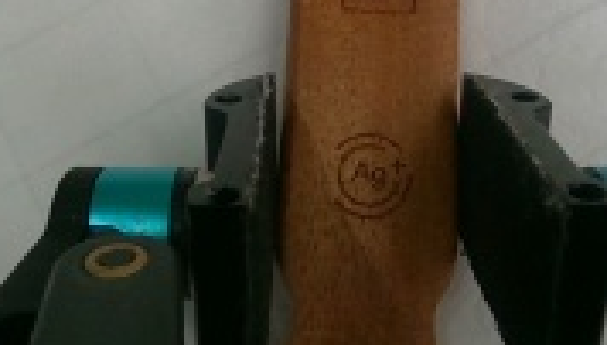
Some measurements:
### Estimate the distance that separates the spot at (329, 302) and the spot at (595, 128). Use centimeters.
5.2 centimeters.

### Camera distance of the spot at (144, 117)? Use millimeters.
112 millimeters.

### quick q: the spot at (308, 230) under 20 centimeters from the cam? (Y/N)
Y.

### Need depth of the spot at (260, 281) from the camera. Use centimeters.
7.5 centimeters.

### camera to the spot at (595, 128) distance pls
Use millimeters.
112 millimeters.

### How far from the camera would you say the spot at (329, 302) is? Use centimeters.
8.8 centimeters.

